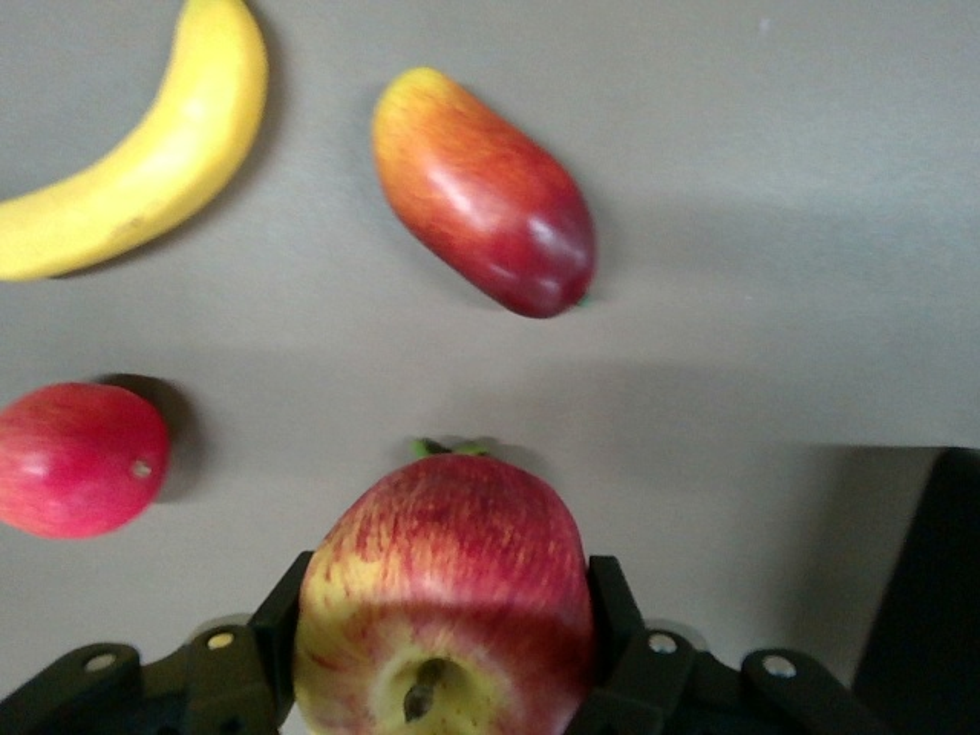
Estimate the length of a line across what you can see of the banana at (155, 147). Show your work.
Actual size ≈ 15.8 cm
Edges: (35, 278), (261, 32)
Apparent size = √((261 - 35)² + (278 - 32)²) = 334 px
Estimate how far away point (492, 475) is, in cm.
14.1
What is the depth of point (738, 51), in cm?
27.1
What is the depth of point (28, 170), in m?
0.295
